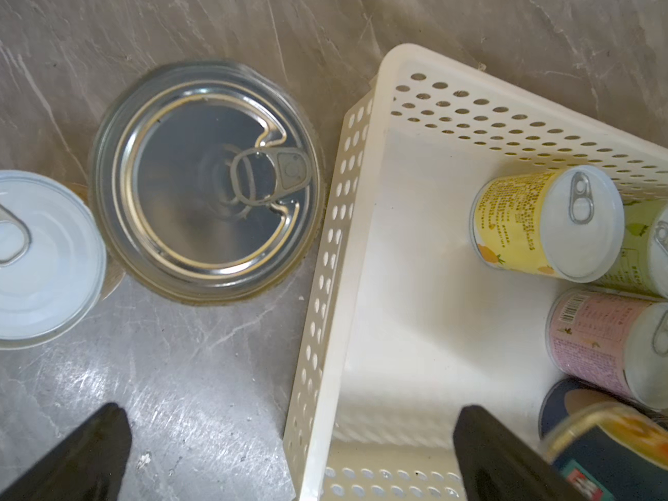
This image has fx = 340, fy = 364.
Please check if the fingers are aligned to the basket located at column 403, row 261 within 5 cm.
Nope.
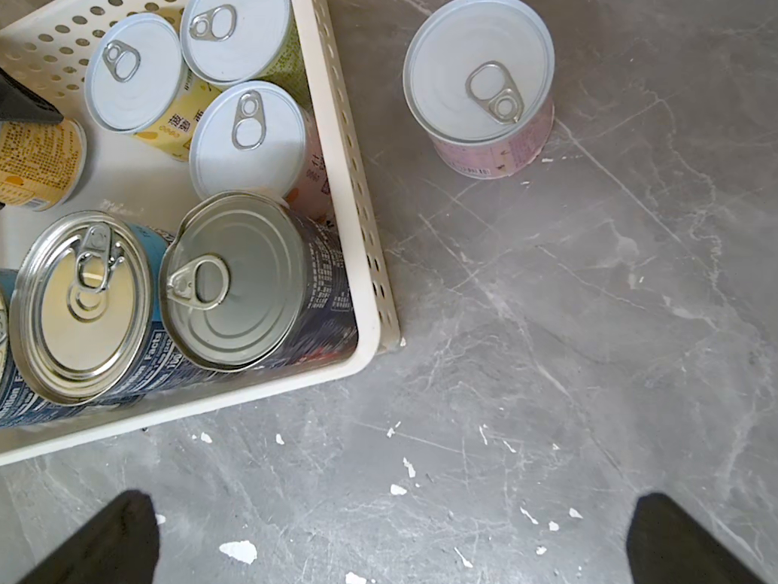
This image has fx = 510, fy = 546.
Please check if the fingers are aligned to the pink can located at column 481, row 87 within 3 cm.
Nope.
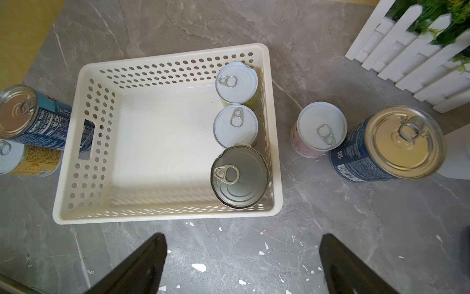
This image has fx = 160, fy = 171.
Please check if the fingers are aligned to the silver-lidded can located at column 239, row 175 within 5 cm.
Yep.
